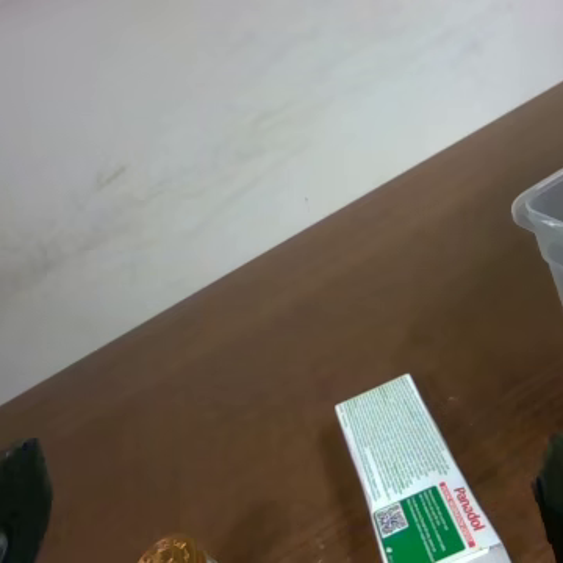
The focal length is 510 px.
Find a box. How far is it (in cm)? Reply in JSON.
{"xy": [433, 529], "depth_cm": 22.6}
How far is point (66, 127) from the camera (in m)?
0.534
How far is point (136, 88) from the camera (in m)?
0.536
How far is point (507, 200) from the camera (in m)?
0.479
